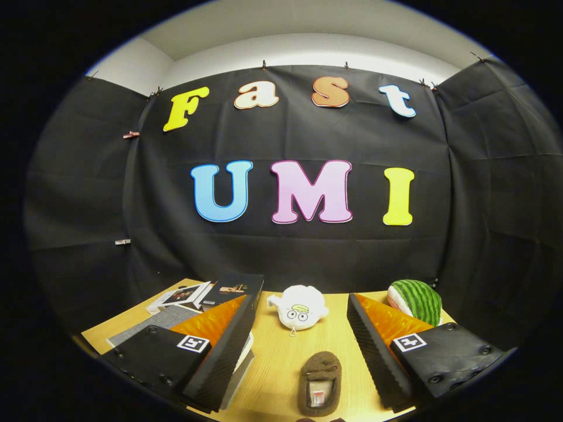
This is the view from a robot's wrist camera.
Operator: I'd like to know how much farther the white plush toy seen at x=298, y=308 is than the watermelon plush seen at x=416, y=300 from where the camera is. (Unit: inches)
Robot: 4.7 inches
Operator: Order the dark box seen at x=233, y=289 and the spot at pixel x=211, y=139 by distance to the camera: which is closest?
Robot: The dark box seen at x=233, y=289
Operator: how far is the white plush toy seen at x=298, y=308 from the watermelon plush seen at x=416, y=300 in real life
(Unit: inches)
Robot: 13.4 inches
